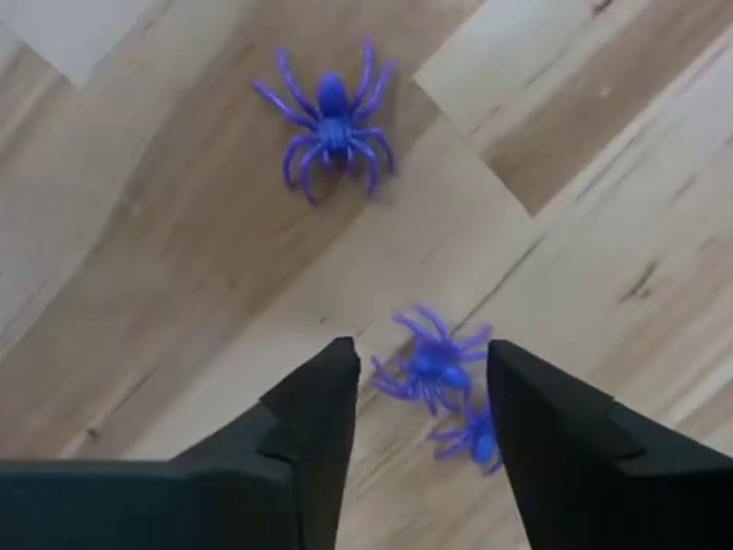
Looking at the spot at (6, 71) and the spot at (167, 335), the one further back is the spot at (167, 335).
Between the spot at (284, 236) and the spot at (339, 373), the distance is 4 cm.
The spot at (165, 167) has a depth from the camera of 10 cm.
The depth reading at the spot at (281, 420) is 7 cm.
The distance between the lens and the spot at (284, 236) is 11 cm.
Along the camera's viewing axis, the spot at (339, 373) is 8 cm out.
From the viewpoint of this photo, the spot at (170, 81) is 10 cm away.
